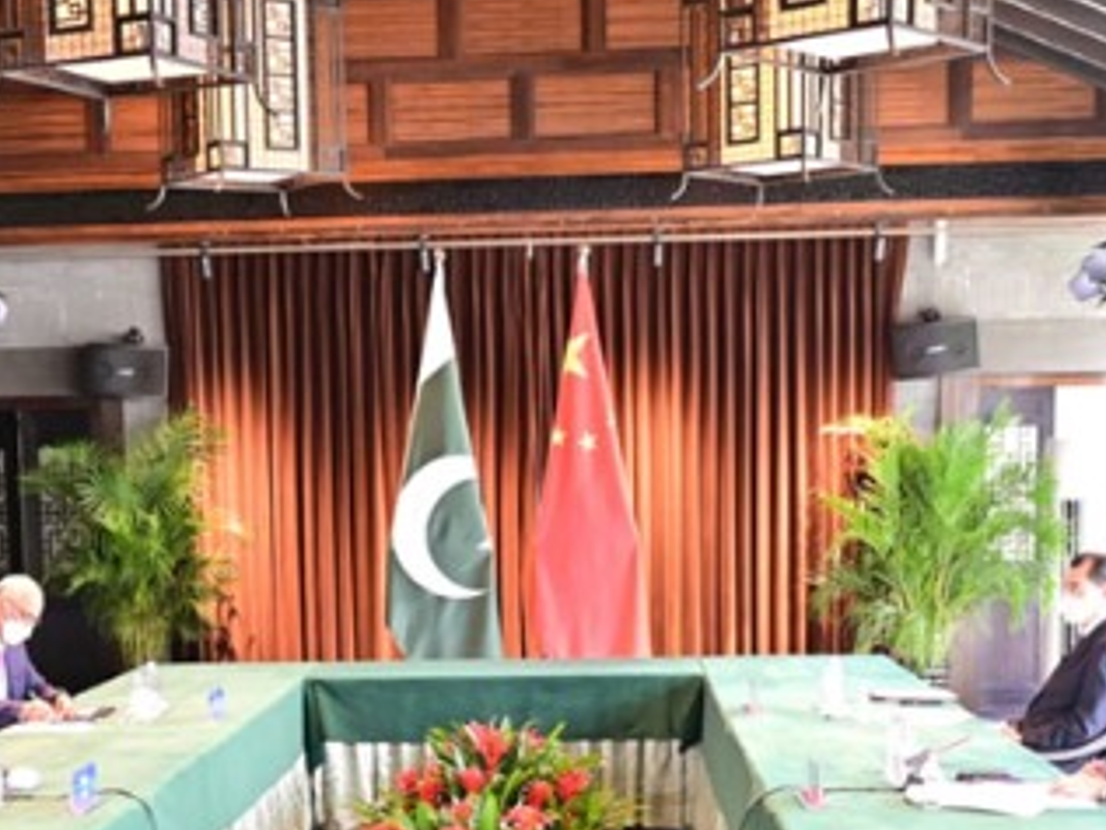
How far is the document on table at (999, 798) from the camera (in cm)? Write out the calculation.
Edge pixels: (902, 795), (1096, 801)
True size ≈ 40.1 cm
Size in the image = √((1096 − 902)² + (801 − 795)²) = 194 px
Focal length ≈ 1880 px
Depth = focal length × true size ÷ size in the image = 1880 × 40.1 ÷ 194 = 388.6 cm
